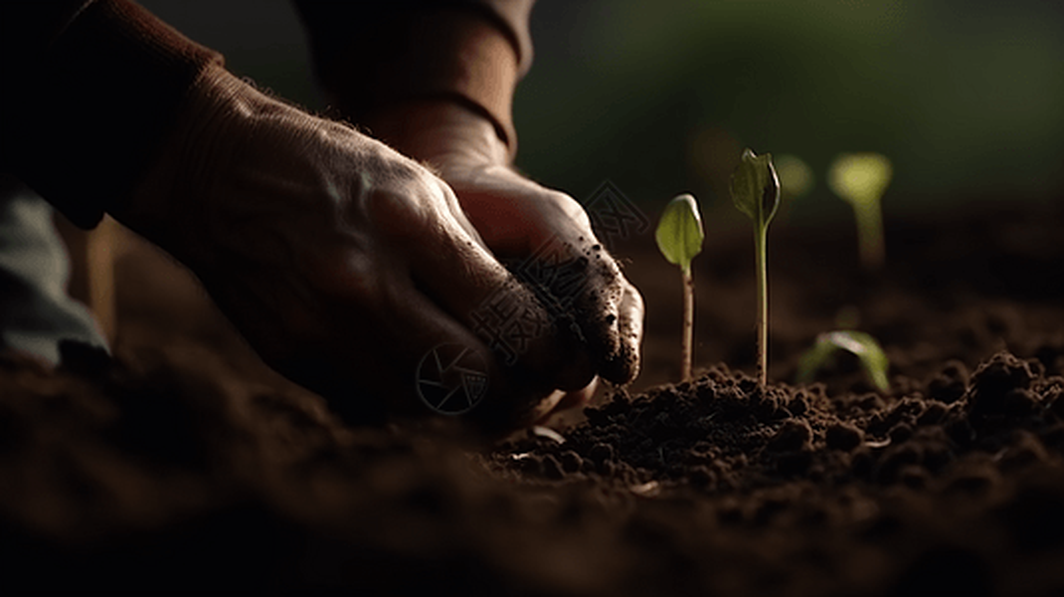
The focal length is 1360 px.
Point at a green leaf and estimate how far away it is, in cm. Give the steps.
Location: (852, 347)
Opposite edges: (802, 355), (886, 359)
Size in the image = √((886 − 802)² + (359 − 355)²) = 84 px
Actual size ≈ 3.3 cm
Depth = focal length × actual size / size in the image = 1360 × 3.3 / 84 = 53.4 cm
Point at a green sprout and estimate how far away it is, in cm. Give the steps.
Location: (760, 211)
Opposite edges: (752, 152), (762, 389)
Size in the image = √((762 − 752)² + (389 − 152)²) = 237 px
Actual size ≈ 8.1 cm
Depth = focal length × actual size / size in the image = 1360 × 8.1 / 237 = 46.5 cm
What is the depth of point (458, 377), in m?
0.425
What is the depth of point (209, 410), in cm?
34.5
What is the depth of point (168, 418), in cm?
35.0
